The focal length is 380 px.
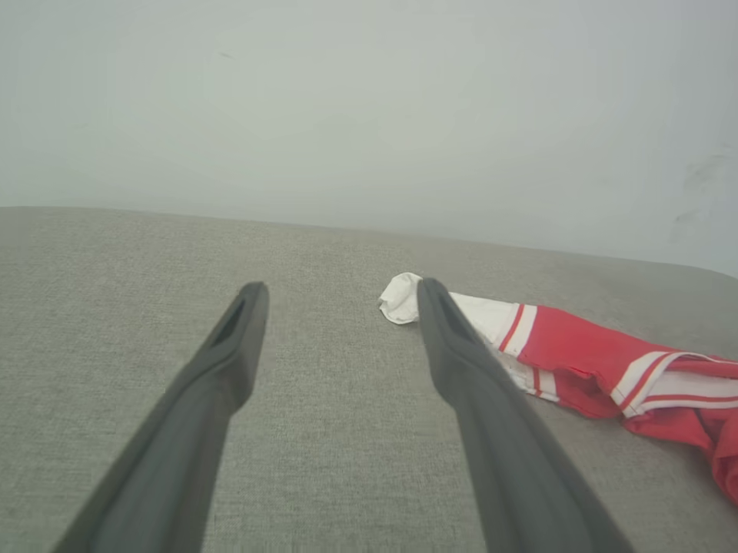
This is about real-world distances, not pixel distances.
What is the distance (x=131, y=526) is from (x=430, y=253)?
399mm

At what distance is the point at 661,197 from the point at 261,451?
2.697ft

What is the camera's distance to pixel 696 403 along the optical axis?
241 mm

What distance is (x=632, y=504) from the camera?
0.694 feet

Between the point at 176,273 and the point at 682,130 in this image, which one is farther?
the point at 682,130

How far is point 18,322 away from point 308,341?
0.652ft

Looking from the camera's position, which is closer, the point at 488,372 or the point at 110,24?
the point at 488,372

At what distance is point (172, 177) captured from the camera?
0.571m

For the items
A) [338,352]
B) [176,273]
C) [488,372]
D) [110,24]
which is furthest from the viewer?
[110,24]

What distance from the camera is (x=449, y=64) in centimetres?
53.4

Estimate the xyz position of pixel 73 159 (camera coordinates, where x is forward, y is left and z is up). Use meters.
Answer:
(0.538, 0.444, 0.176)

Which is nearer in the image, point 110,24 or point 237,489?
point 237,489

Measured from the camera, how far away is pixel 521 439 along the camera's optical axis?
0.062 m

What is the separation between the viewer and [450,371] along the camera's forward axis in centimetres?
8.0

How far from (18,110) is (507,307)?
0.688 meters

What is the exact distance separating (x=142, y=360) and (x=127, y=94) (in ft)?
1.478

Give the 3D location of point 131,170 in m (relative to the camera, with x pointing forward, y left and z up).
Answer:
(0.558, 0.364, 0.162)

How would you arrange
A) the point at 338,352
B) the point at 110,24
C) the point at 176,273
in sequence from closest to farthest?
the point at 338,352 → the point at 176,273 → the point at 110,24

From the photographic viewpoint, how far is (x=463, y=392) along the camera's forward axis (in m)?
0.076

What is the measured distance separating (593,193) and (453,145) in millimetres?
290

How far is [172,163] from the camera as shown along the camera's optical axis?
1.836 ft

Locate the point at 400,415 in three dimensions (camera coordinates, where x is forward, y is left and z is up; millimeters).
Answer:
(233, -19, -85)

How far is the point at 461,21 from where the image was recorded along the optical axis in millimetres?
508
